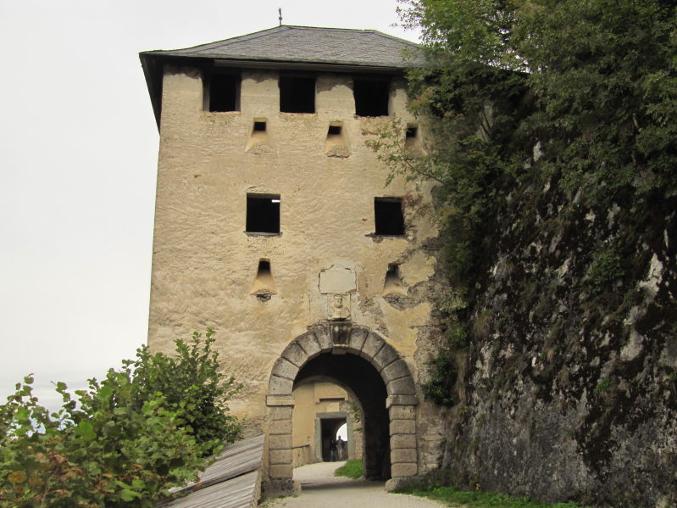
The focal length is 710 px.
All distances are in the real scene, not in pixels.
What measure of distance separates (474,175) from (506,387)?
399 cm

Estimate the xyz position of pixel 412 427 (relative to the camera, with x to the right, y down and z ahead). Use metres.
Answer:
(1.25, 2.93, 11.96)

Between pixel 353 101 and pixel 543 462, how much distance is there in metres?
8.06

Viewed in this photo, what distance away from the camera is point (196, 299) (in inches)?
485

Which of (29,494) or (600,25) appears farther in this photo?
(600,25)

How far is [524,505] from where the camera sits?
8.35 metres

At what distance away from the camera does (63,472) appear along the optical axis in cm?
408

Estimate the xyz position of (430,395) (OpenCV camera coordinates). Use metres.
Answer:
(1.57, 2.43, 12.09)

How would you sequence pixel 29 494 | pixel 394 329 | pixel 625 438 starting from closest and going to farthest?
1. pixel 29 494
2. pixel 625 438
3. pixel 394 329

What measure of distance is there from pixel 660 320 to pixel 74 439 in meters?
5.57

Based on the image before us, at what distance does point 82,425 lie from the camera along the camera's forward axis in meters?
4.21

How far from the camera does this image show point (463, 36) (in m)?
12.3

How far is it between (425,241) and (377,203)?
1.93m

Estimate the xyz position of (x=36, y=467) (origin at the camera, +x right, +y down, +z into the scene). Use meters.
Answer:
(-1.66, 1.18, 3.89)

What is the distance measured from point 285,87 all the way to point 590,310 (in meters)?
9.26

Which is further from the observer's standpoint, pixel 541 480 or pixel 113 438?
pixel 541 480

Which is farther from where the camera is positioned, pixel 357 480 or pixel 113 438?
pixel 357 480

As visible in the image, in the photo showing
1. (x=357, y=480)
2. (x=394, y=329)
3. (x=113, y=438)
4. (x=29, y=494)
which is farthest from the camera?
(x=357, y=480)

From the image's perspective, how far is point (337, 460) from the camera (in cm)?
2888

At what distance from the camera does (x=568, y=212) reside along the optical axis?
9490mm

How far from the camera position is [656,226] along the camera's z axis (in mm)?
7561

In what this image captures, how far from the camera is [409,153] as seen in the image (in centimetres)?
1337

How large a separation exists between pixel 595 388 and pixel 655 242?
172cm
